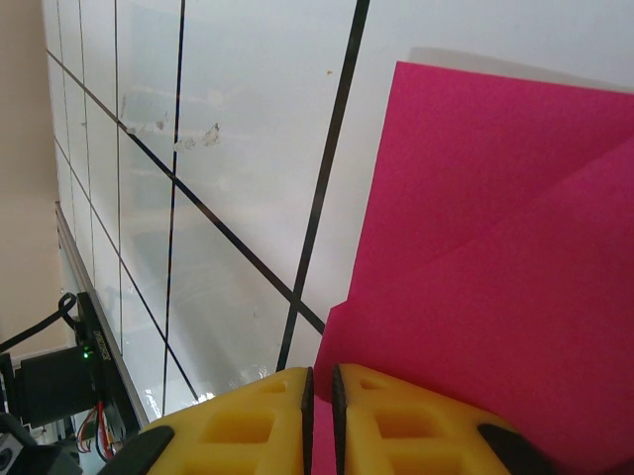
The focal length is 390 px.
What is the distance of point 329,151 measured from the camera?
9.5 cm

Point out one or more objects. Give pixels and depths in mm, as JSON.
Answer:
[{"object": "paper", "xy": [495, 228], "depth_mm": 62}]

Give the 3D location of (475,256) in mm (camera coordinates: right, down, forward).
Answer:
(26, 3, 65)

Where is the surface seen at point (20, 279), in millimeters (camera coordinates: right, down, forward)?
(-461, 59, 602)

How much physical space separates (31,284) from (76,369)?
347 millimetres

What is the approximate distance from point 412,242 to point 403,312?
14mm

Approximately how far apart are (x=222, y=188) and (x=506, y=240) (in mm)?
106

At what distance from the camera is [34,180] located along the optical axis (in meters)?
0.542

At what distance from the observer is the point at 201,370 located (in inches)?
7.28

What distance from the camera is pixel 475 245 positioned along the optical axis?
0.064 metres

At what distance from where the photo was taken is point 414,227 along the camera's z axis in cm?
7.3

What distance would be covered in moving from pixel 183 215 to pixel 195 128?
0.137 feet

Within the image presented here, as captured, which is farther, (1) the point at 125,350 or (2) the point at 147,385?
(1) the point at 125,350

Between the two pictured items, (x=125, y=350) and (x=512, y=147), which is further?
(x=125, y=350)

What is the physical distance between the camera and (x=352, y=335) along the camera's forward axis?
8.8cm

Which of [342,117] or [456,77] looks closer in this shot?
[456,77]

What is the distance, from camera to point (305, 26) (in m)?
0.096

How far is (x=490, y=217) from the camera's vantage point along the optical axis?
6.2 centimetres
